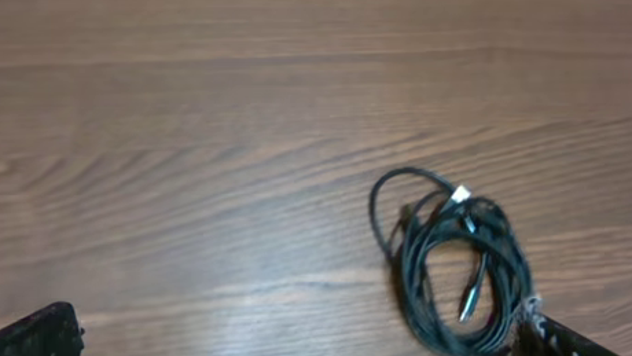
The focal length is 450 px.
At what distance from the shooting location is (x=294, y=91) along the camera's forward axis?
426 millimetres

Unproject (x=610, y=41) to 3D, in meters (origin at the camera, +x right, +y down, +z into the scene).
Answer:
(0.371, -0.172, 0.566)

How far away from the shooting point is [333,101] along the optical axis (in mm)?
432

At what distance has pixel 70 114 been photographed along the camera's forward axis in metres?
0.364

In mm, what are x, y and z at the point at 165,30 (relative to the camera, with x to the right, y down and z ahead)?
(-144, -140, 418)

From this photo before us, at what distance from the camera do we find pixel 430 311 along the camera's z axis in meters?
0.354

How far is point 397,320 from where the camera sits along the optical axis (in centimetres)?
36.5

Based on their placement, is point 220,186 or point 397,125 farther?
point 397,125

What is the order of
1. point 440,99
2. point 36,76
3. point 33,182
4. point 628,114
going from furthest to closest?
point 628,114 > point 440,99 > point 36,76 > point 33,182

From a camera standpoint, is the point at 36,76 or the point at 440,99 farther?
the point at 440,99

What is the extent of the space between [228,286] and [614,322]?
1.152 ft

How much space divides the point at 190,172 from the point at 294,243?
0.346 feet

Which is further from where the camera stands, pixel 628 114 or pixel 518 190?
pixel 628 114

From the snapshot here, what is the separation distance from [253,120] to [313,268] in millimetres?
143

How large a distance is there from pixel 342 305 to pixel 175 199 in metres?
0.160

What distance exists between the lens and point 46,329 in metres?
0.082

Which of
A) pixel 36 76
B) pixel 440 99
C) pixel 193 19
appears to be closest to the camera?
pixel 36 76

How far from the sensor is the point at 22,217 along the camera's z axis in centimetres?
32.5

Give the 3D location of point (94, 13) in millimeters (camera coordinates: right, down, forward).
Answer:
(-208, -154, 406)

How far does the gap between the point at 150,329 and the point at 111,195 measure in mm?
108

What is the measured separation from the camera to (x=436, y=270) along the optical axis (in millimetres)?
391

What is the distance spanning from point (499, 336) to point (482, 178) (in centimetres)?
14.7

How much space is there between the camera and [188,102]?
0.395 m
